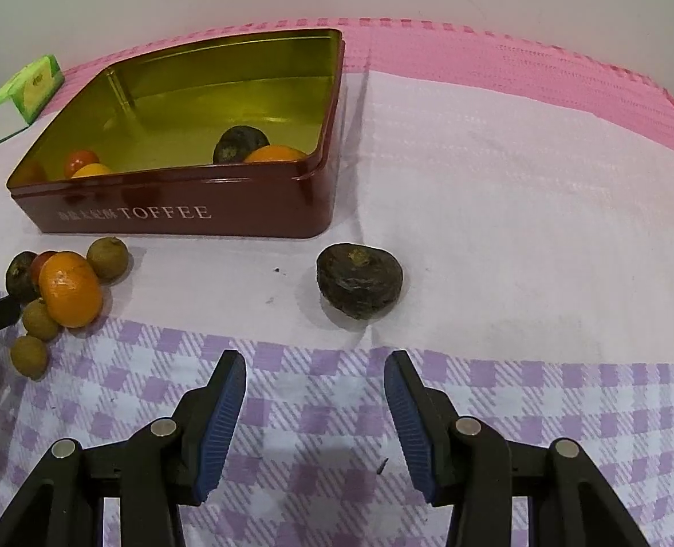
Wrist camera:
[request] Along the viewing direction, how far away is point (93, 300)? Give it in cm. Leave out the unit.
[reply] 14.9
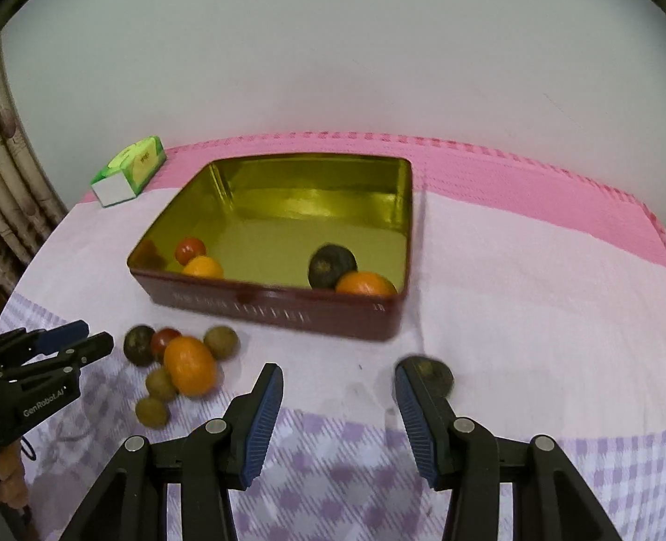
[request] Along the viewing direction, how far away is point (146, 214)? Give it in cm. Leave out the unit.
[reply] 34.7
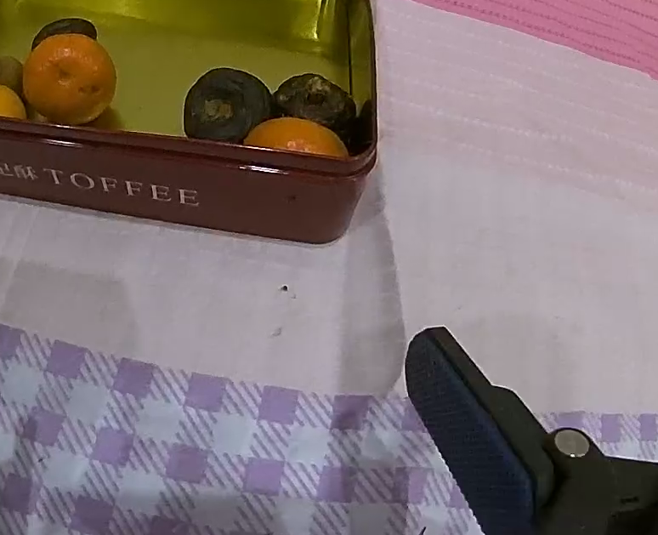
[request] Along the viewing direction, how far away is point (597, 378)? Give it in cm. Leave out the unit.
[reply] 20.7
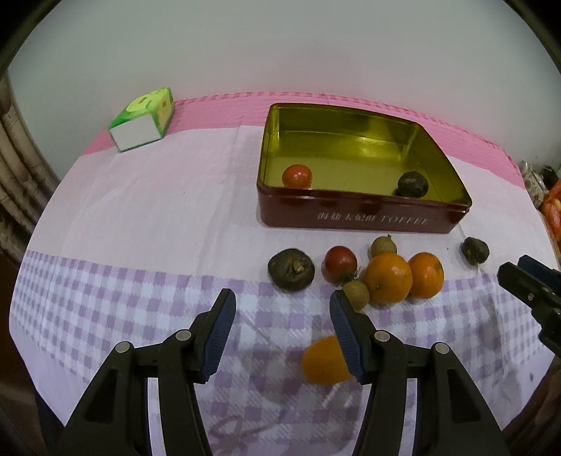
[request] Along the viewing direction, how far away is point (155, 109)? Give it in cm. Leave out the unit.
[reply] 26.4
